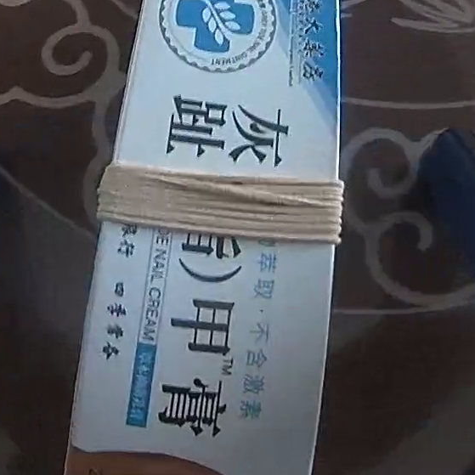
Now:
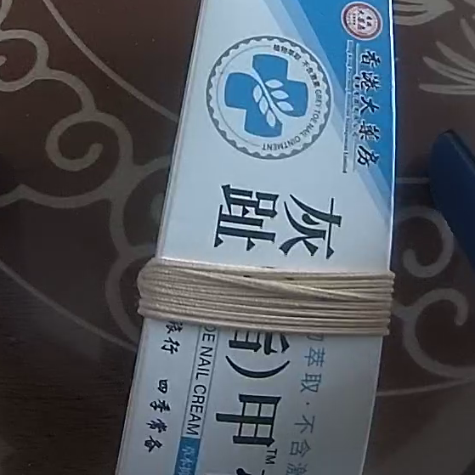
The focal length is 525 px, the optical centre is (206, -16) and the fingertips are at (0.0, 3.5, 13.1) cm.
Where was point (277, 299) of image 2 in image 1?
[227, 203]
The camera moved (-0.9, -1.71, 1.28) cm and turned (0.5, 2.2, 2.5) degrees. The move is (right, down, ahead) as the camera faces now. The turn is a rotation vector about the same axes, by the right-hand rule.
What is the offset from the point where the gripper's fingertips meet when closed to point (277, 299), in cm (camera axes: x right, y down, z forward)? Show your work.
In image 1: (227, 203)
Lens distortion: too large to triangulate
Depth by eye ≈ 7.3 cm
Right of the camera ≈ 1.1 cm
Down from the camera ≈ 5.0 cm
From the fingertips = (right, down, depth) − fingertips = (1.1, 5.0, 7.3) − (0.0, 3.5, 13.1) = (1.1, 1.5, -5.8) cm
Is that point where the fingertips would close? no
